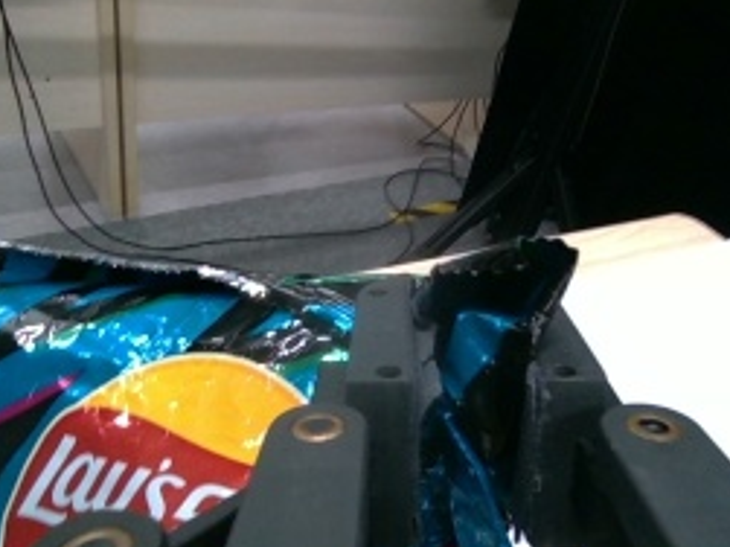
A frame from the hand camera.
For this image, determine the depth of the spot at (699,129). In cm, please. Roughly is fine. 132 centimetres
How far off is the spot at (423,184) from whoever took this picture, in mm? 1918 millimetres
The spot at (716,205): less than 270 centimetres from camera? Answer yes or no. Yes
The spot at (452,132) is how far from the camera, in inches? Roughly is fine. 82 inches
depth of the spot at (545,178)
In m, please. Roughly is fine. 1.52 metres
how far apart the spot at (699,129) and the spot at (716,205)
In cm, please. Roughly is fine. 17 centimetres
